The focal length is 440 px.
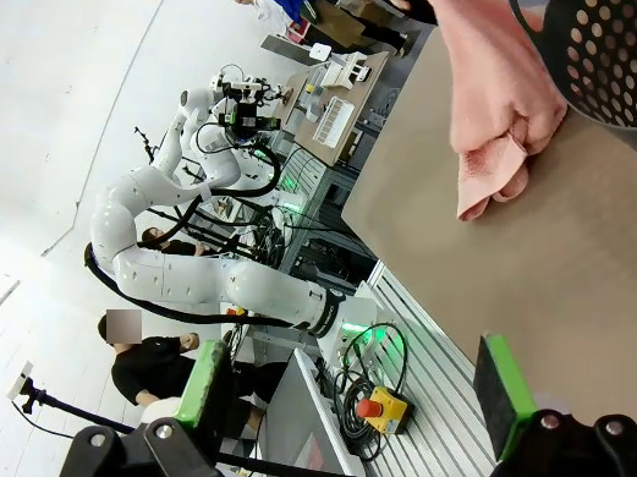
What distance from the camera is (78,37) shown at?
3.543 metres

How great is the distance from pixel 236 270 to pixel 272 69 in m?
3.547

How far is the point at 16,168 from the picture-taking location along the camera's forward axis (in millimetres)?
3928

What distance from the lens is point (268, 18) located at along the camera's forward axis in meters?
3.814

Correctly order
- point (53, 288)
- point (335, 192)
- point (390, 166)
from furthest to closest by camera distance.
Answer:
1. point (53, 288)
2. point (335, 192)
3. point (390, 166)

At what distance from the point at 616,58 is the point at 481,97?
0.225 m

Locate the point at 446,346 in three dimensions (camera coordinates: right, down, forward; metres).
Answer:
(0.254, 0.216, 0.835)

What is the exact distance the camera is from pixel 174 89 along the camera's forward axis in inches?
157.14

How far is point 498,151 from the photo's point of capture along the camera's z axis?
0.601 m

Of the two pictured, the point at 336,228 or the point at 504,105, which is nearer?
the point at 504,105

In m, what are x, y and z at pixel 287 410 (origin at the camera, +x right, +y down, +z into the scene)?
(-0.100, 0.546, 1.332)

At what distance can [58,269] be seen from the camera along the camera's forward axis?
4.084 meters

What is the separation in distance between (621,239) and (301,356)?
45.39 inches

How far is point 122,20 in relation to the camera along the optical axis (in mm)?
3579

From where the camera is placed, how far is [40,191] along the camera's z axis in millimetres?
4106

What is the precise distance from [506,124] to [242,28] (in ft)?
12.855

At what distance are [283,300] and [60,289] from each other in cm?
371.3

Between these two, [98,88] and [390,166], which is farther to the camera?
[98,88]

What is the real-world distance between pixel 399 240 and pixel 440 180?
149mm

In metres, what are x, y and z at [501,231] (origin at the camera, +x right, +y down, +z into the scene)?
(0.267, -0.009, 0.606)

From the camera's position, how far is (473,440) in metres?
0.672

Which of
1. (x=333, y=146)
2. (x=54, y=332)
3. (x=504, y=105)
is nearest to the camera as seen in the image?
(x=504, y=105)

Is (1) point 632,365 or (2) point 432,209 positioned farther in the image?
(2) point 432,209
